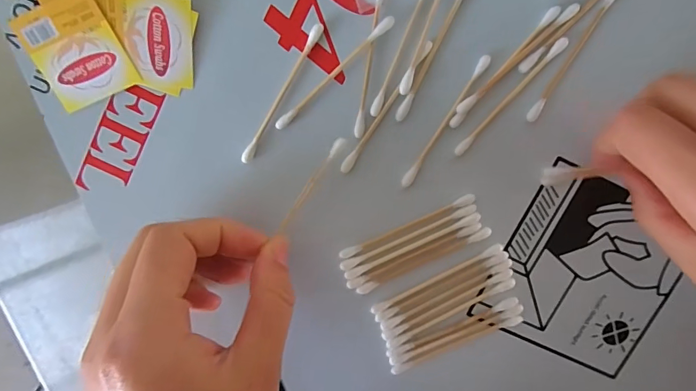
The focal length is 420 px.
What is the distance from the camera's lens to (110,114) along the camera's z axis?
20.2cm

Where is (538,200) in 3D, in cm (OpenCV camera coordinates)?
(9.5, 0.2, 20.2)

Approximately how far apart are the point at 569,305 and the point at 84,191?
0.25m

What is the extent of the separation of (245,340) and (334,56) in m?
0.13

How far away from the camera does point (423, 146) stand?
197 millimetres

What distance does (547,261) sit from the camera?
208 millimetres

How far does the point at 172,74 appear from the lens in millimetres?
195

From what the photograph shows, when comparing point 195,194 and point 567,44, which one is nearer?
point 567,44

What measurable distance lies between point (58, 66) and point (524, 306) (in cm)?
24.8

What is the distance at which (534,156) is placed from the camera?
196mm

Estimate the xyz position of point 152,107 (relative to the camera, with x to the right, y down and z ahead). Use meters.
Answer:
(-0.091, -0.042, 0.203)

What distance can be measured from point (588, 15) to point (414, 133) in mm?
96

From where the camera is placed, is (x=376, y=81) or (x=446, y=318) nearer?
(x=376, y=81)

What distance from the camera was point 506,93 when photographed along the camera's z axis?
189mm

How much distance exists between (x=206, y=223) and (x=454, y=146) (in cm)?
11.5

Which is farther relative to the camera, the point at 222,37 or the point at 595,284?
the point at 595,284

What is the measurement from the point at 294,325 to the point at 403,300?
87 millimetres

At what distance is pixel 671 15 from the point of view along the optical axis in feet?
0.59

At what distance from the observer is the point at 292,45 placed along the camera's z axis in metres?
0.19

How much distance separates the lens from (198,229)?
0.17 m

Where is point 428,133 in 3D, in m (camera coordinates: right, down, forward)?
(0.039, -0.030, 0.195)
